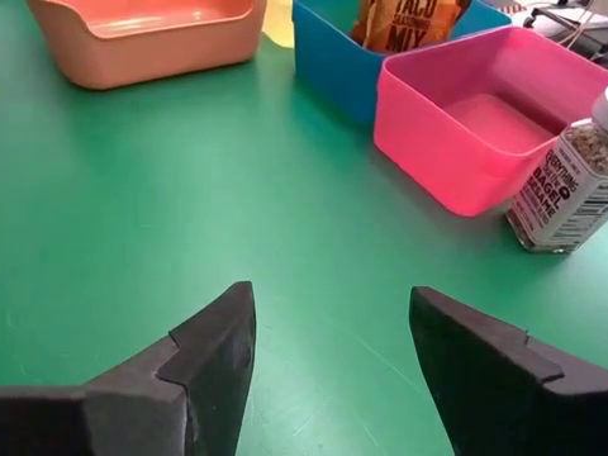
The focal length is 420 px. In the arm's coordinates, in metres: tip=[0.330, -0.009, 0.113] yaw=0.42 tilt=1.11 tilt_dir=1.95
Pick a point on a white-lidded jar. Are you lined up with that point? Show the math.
White-lidded jar: at (597, 165)
Spot straight below the gripper: (300, 435)
Error right in the image ≈ 0.161 m
Error up in the image ≈ 0.124 m
Image right, in the arm's axes = (cos(yaw), sin(yaw)) = (cos(0.42), sin(0.42)) = (0.913, 0.408)
Image up, in the arm's axes = (-sin(yaw), cos(yaw)) = (-0.408, 0.913)
Move = error right * image right + error up * image up = 0.161 * (0.913, 0.408) + 0.124 * (-0.408, 0.913) = (0.096, 0.179) m
Goal = tip + move = (0.330, -0.009) + (0.096, 0.179) = (0.426, 0.170) m
Length of the move = sqrt(0.096^2 + 0.179^2) = 0.203 m
Lined up (within 0.02 m)? 0.203 >= 0.02, so no
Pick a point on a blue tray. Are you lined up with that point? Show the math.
Blue tray: at (333, 51)
Spot straight below the gripper: (300, 435)
Error right in the image ≈ 0.022 m
Error up in the image ≈ 0.284 m
Image right, in the arm's axes = (cos(yaw), sin(yaw)) = (cos(0.42), sin(0.42)) = (0.913, 0.408)
Image up, in the arm's axes = (-sin(yaw), cos(yaw)) = (-0.408, 0.913)
Move = error right * image right + error up * image up = 0.022 * (0.913, 0.408) + 0.284 * (-0.408, 0.913) = (-0.096, 0.268) m
Goal = tip + move = (0.330, -0.009) + (-0.096, 0.268) = (0.234, 0.259) m
Length of the move = sqrt((-0.096)^2 + 0.268^2) = 0.285 m
Lined up (within 0.02 m)? 0.285 >= 0.02, so no
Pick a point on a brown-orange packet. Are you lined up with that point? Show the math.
Brown-orange packet: at (405, 20)
Spot straight below the gripper: (300, 435)
Error right in the image ≈ 0.085 m
Error up in the image ≈ 0.319 m
Image right, in the arm's axes = (cos(yaw), sin(yaw)) = (cos(0.42), sin(0.42)) = (0.913, 0.408)
Image up, in the arm's axes = (-sin(yaw), cos(yaw)) = (-0.408, 0.913)
Move = error right * image right + error up * image up = 0.085 * (0.913, 0.408) + 0.319 * (-0.408, 0.913) = (-0.053, 0.326) m
Goal = tip + move = (0.330, -0.009) + (-0.053, 0.326) = (0.277, 0.317) m
Length of the move = sqrt((-0.053)^2 + 0.326^2) = 0.330 m
Lined up (within 0.02 m)? 0.330 >= 0.02, so no
